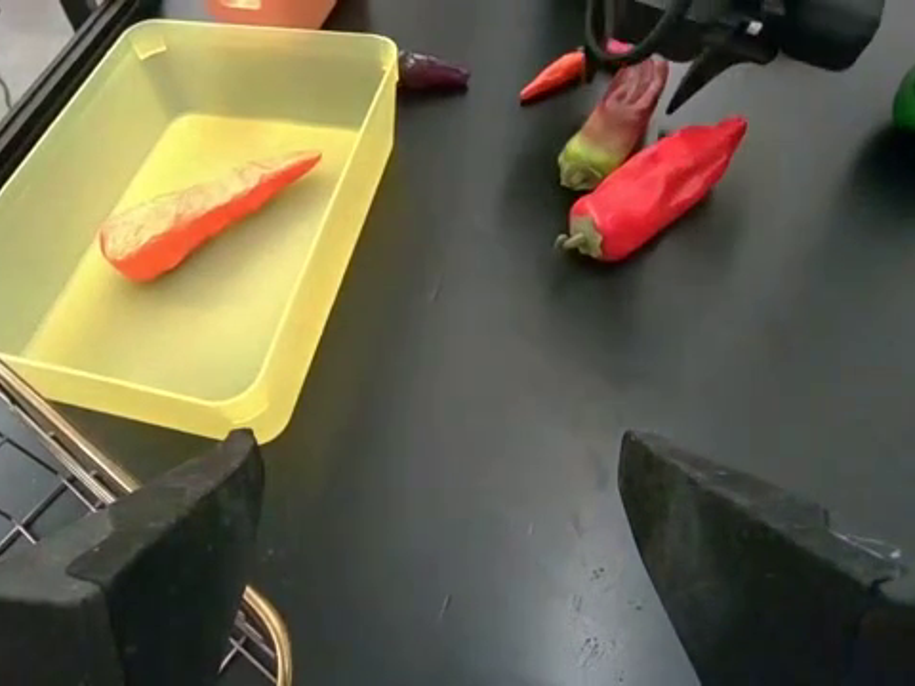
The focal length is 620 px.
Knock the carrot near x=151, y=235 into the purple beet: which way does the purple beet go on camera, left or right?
right
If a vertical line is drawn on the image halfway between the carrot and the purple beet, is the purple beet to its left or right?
right
